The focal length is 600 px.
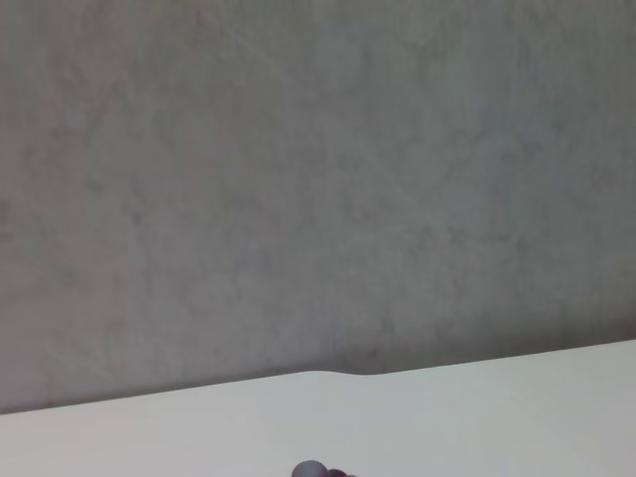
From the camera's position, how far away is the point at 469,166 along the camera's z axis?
49.2cm

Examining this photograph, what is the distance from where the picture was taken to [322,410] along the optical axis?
44.7 centimetres

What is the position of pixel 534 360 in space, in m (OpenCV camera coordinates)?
(0.178, 0.095, 0.487)

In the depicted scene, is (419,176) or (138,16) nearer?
(138,16)

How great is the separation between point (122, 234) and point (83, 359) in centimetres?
11.2

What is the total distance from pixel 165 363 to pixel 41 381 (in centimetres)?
10.2

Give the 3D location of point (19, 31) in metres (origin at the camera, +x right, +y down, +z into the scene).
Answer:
(-0.212, -0.153, 0.444)

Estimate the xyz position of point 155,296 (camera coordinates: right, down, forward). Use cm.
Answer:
(-12.7, 4.5, 49.6)

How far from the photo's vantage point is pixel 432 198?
49.6 cm

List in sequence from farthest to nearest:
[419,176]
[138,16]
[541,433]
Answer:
[419,176]
[138,16]
[541,433]

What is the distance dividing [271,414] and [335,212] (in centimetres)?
16.6

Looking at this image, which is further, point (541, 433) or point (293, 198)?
point (293, 198)

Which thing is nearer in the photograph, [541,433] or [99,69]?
[541,433]

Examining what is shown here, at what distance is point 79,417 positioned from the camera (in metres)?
0.48

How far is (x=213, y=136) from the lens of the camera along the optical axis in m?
0.47

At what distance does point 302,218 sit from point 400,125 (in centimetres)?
10.7

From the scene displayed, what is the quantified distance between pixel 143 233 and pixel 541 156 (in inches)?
12.84

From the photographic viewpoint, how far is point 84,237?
0.48 meters

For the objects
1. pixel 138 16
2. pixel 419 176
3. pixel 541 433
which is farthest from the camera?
pixel 419 176

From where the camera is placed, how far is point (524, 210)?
0.51 meters

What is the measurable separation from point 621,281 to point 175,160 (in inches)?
15.38

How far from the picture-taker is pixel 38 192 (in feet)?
1.54

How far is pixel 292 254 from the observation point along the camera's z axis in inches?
19.60
